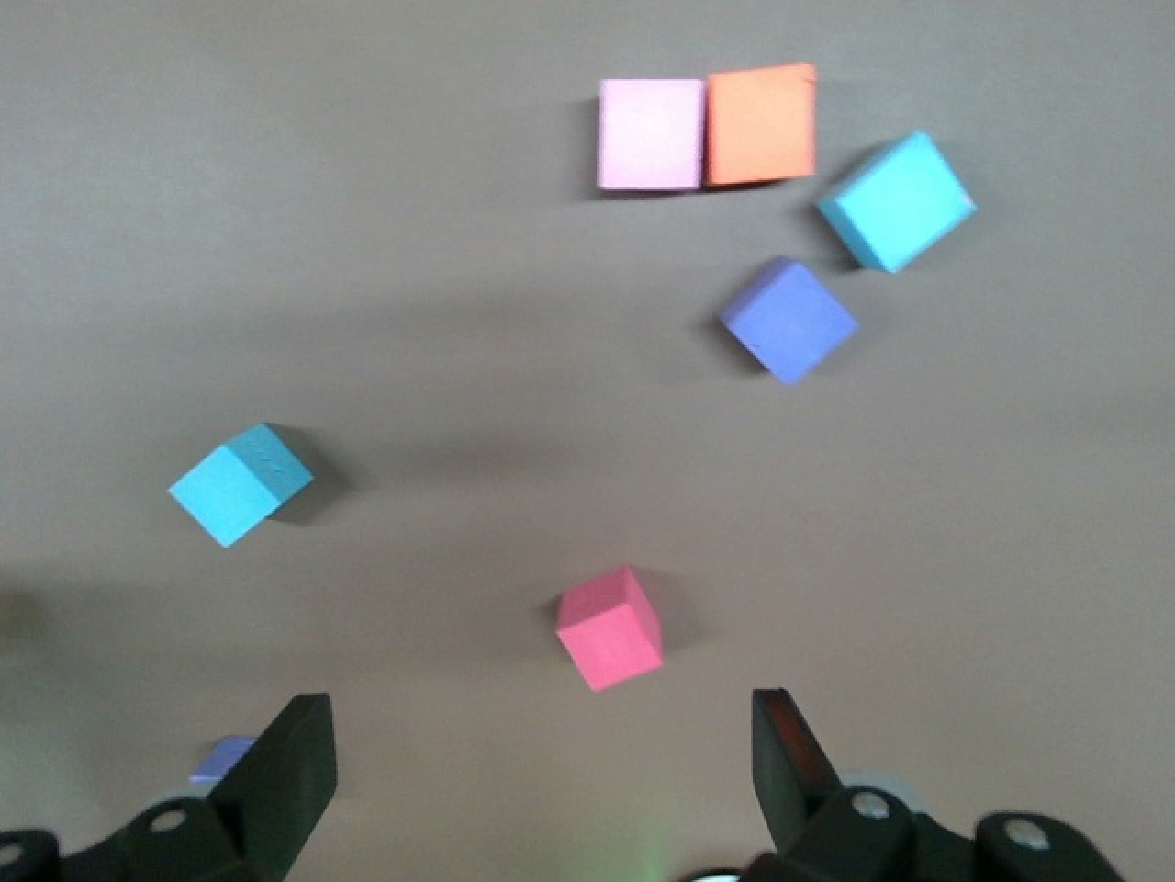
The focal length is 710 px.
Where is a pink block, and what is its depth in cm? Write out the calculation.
Pixel: (610, 625)
Edge pixels: (586, 582), (633, 676)
Span in the image = sqrt((633 - 586)^2 + (676 - 582)^2) = 105 px
Actual span ≈ 8.2 cm
Distance from the camera = focal length * actual span / span in the image = 710 * 8.2 / 105 = 55.4 cm
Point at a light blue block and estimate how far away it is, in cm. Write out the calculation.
Pixel: (246, 478)
Edge pixels: (196, 520), (286, 447)
Span in the image = sqrt((286 - 196)^2 + (520 - 447)^2) = 116 px
Actual span ≈ 8.1 cm
Distance from the camera = focal length * actual span / span in the image = 710 * 8.1 / 116 = 49.6 cm
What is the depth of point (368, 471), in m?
0.568
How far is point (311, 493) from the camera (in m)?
0.577
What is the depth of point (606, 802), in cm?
65.0
